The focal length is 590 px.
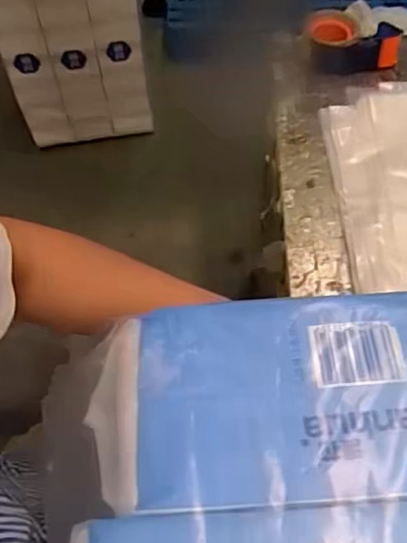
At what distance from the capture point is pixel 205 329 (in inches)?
15.02

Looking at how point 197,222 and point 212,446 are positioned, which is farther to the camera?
point 197,222

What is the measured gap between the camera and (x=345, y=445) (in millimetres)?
333

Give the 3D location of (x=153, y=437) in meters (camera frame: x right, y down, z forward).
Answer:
(-0.029, 0.097, 0.348)

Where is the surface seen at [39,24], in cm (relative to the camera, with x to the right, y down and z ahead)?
(-43.4, -65.7, 155.2)

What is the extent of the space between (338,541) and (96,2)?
5.047ft

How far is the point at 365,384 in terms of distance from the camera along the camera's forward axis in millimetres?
353

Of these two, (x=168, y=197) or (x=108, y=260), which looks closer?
(x=108, y=260)

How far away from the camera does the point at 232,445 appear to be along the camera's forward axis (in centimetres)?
33.8

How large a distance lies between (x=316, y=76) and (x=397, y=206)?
0.987ft

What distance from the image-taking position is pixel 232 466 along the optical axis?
331 mm

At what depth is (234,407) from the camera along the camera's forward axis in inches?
13.86

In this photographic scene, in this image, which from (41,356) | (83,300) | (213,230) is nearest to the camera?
(83,300)

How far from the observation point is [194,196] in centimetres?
202.7

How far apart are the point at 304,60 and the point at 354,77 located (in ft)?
0.295

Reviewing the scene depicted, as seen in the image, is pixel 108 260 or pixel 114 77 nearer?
pixel 108 260

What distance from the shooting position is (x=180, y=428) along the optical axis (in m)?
0.348

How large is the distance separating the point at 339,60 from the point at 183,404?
788 millimetres

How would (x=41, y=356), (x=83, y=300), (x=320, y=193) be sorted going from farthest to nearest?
(x=41, y=356) → (x=320, y=193) → (x=83, y=300)

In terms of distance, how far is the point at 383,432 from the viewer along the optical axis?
33.7 cm

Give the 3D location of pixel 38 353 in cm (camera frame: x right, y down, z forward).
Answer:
(-42.3, 21.1, 152.3)

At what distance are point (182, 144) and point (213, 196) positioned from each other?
21.5 centimetres

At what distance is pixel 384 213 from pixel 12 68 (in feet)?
4.351
